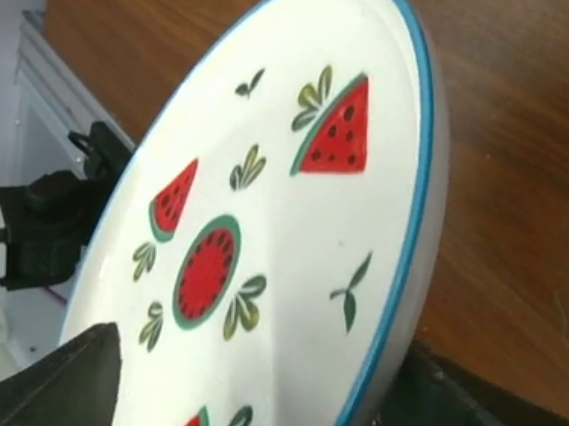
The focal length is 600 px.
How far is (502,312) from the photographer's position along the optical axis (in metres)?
0.343

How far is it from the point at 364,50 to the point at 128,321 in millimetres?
137

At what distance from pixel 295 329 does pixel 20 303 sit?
87.0cm

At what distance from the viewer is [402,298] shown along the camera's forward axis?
0.110 metres

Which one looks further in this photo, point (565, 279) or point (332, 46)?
point (565, 279)

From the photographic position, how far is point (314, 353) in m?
0.134

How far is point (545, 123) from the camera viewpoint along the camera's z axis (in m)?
0.311

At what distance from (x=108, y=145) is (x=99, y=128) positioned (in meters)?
0.025

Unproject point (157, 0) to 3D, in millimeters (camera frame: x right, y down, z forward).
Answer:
(-110, -182, 522)

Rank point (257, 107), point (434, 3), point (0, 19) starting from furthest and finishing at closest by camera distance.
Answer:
point (0, 19) → point (434, 3) → point (257, 107)

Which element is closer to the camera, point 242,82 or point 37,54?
point 242,82

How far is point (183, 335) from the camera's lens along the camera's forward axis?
195mm

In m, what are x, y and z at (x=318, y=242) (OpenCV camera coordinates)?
(0.008, 0.008, 0.152)

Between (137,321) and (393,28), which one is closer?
(393,28)

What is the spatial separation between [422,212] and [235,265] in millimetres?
84

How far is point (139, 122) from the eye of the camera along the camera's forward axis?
0.574 metres

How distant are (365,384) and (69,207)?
441 millimetres

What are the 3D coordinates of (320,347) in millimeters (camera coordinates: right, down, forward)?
(8, 30, 133)

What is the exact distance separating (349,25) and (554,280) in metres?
0.215

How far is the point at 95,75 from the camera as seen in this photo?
0.619m

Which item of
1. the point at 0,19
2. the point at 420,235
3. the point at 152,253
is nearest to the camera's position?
the point at 420,235

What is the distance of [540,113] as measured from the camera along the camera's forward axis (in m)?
0.311

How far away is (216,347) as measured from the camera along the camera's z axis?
6.90 inches
